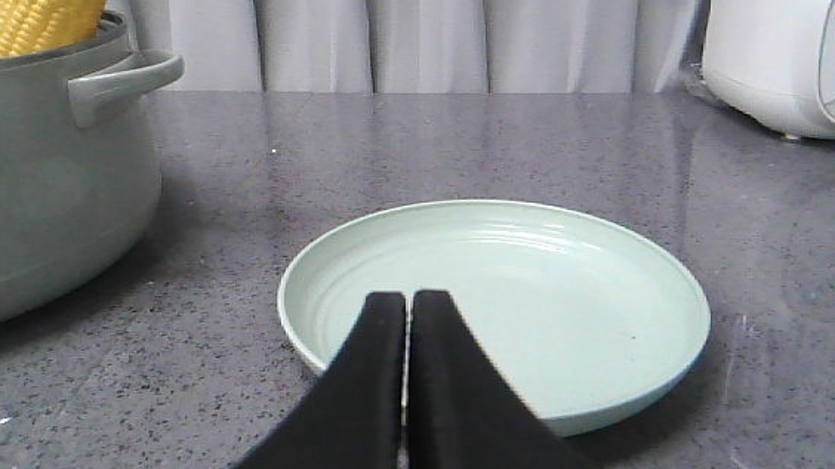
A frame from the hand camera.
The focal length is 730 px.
What's the depth of the pot @ x=46, y=156 in this frame (mm)? Answer in JSON.
Answer: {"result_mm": 346}
From the camera, how far is the white plate @ x=592, y=321 (mm)? Answer in JSON.
Answer: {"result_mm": 354}
Which side of the fingers is the pot @ x=46, y=156 on, and how far over (mm)? Answer in JSON. Use signs: + is right.
Answer: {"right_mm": -166}
